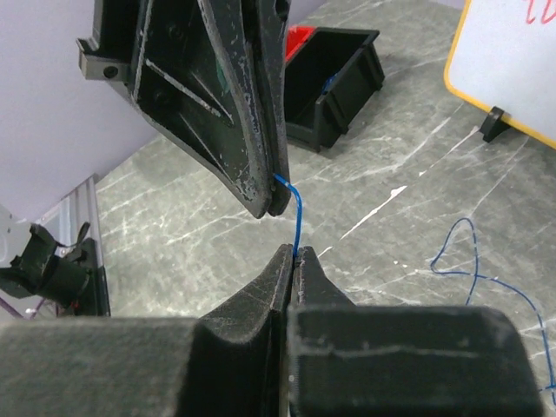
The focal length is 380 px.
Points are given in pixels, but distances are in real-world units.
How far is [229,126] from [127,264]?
53.2 centimetres

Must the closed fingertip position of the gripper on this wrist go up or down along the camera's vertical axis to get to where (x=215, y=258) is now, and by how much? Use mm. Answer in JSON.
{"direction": "down", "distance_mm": 51}

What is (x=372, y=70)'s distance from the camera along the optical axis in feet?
1.699

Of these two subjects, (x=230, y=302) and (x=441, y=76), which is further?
(x=441, y=76)

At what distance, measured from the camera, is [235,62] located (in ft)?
0.450

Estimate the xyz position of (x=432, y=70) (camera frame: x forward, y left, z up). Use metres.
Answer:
(0.519, -0.221, 0.197)

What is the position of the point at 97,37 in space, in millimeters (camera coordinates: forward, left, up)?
(162, 74, 71)

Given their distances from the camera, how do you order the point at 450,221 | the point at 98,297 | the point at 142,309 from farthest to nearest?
the point at 98,297
the point at 142,309
the point at 450,221

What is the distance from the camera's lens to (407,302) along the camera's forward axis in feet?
1.190

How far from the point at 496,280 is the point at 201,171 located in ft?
1.590

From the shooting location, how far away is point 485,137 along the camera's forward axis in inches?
15.90

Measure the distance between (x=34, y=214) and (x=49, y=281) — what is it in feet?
1.147

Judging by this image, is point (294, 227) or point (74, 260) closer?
point (294, 227)

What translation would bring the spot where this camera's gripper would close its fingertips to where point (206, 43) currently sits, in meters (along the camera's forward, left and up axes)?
(0.002, 0.036, 0.083)

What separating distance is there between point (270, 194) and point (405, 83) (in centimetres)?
46.6

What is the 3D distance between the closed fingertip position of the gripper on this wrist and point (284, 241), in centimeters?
33.6

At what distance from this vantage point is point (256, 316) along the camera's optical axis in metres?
0.079

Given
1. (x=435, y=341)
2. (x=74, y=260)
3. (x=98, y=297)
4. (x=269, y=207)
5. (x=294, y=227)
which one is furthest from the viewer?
(x=74, y=260)

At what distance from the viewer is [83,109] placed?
76.0 cm

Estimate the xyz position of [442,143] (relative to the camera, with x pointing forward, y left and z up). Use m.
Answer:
(0.443, -0.201, 0.079)

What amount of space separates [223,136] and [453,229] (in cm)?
30.7

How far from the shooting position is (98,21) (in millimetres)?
158

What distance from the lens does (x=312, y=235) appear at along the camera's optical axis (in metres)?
0.467

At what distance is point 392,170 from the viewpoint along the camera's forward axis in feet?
1.507

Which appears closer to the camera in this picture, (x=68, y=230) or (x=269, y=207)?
(x=269, y=207)

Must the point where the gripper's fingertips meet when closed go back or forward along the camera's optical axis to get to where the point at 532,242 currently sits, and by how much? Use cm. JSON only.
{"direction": "forward", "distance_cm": 18.3}

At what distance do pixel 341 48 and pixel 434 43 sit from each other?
0.141 metres
